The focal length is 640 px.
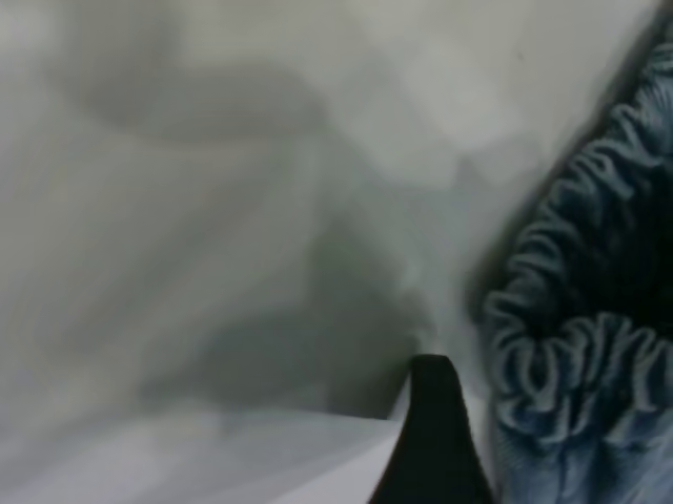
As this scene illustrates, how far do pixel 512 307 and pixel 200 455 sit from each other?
5.6 cm

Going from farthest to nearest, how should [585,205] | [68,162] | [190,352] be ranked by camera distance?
[585,205], [190,352], [68,162]

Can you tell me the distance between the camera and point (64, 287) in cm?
6.9

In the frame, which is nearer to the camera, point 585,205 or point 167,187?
point 167,187

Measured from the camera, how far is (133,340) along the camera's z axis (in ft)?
0.26

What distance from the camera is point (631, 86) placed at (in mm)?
111

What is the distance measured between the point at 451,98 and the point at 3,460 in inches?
2.83

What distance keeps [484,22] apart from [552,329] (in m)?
0.05

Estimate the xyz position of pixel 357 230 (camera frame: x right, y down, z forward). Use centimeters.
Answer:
(0.2, -0.4, 9.1)

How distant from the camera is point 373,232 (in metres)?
0.09

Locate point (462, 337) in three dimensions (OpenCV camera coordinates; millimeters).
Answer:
(22, 15, 121)

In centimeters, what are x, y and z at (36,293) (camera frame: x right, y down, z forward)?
(-3.2, 0.3, 6.7)

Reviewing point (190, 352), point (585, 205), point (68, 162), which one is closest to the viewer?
point (68, 162)

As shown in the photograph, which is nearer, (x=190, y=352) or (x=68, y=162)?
(x=68, y=162)

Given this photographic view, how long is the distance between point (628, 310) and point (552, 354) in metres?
0.02

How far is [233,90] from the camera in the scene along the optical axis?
0.07 meters

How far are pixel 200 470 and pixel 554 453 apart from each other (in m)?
0.08

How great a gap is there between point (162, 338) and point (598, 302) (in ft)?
0.24

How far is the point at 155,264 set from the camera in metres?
0.07

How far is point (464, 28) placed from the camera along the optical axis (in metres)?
0.08

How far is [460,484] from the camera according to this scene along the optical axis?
83 millimetres

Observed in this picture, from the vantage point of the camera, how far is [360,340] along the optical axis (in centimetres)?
10.5

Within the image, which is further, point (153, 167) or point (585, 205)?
point (585, 205)
